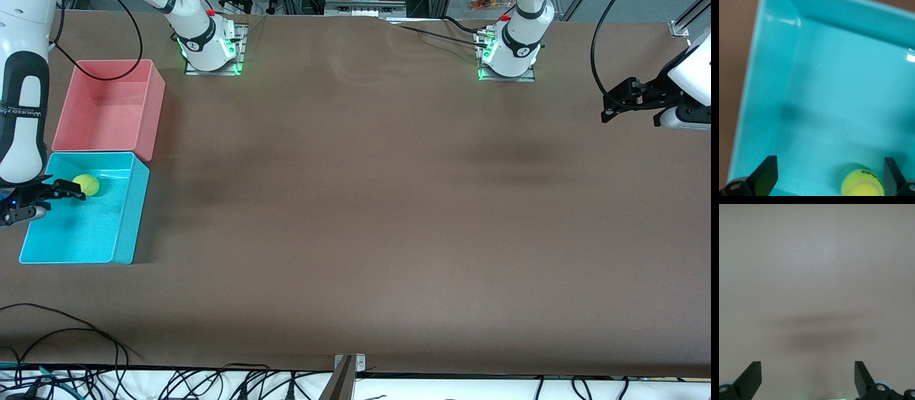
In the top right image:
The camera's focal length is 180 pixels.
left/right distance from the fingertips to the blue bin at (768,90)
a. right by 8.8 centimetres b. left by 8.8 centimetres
b
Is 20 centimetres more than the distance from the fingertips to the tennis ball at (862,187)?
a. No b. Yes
b
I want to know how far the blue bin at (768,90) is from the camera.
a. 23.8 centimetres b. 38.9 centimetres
a
